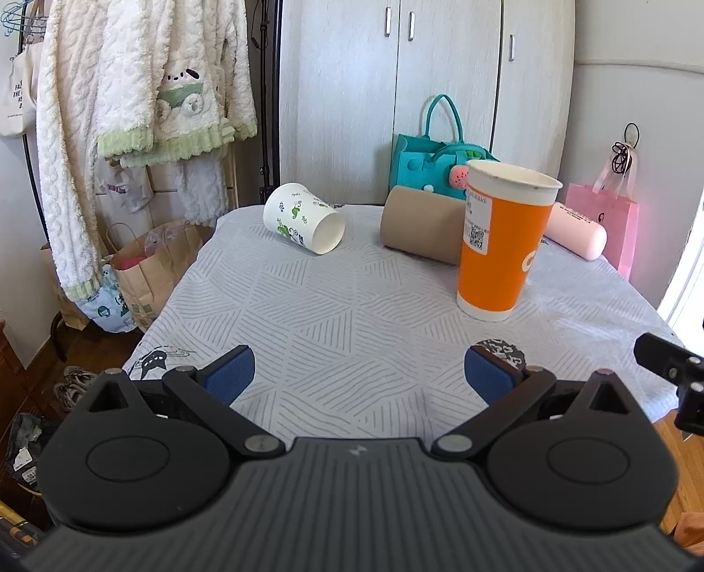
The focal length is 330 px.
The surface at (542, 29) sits 31 inches from the camera.
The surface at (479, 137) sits 39 inches from the camera.
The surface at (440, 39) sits 32 inches from the camera.
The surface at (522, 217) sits 9 inches from the camera.
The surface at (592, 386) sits 3 inches from the camera.
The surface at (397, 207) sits 14 inches from the camera.
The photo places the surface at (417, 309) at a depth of 12 inches.
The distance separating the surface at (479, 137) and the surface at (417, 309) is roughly 36 inches.
